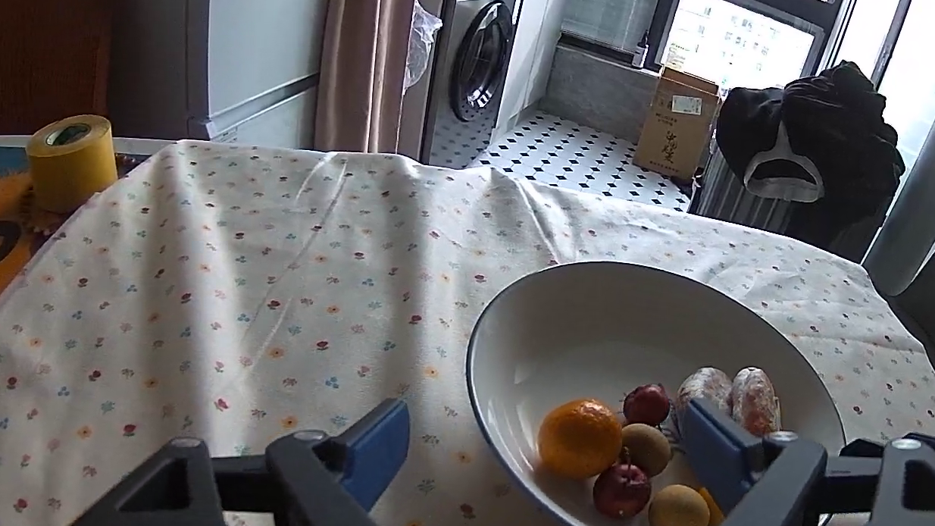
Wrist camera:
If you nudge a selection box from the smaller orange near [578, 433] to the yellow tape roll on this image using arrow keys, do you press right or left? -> Left
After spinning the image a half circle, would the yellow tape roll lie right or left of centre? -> Right
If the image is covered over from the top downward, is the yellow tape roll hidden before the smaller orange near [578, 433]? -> Yes
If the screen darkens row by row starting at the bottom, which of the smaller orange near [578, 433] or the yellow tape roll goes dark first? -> The smaller orange
